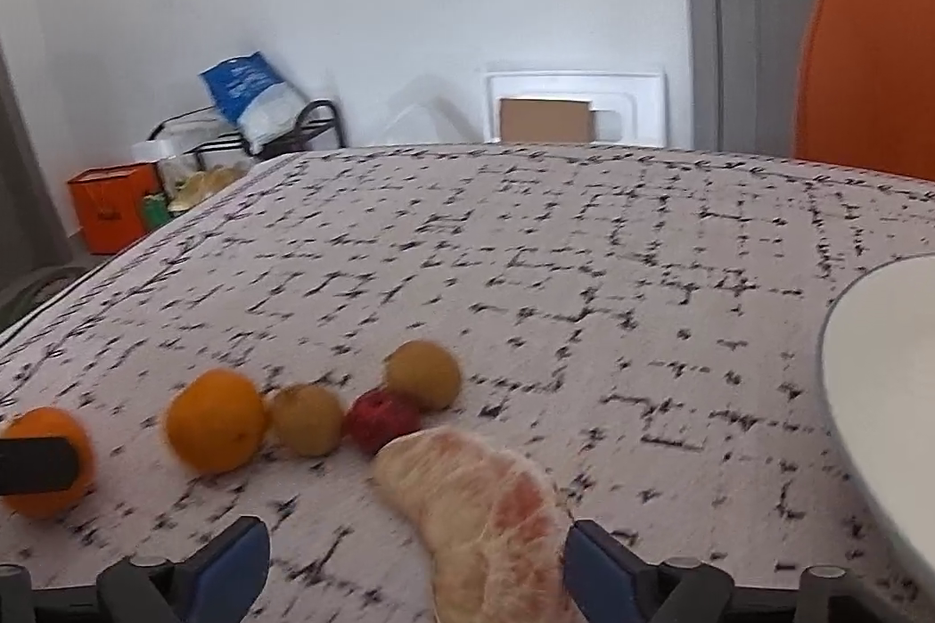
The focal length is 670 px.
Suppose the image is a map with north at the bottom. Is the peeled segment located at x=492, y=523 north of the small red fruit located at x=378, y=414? Yes.
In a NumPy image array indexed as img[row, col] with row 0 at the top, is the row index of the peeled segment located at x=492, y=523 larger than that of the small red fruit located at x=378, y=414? Yes.
